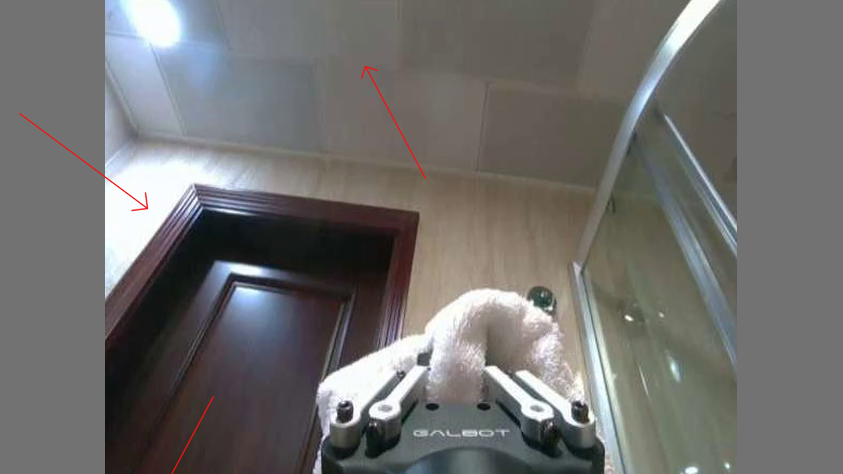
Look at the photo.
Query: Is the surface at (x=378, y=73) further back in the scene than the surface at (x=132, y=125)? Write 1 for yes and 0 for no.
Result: 0
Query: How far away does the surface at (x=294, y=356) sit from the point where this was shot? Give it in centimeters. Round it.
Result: roughly 97 cm
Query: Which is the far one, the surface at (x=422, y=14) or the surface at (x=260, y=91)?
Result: the surface at (x=260, y=91)
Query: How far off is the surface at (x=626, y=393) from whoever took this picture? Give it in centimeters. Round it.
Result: roughly 77 cm
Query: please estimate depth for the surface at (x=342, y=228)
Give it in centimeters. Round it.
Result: roughly 112 cm
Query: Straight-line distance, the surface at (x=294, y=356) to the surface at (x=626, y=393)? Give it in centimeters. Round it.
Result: roughly 84 cm
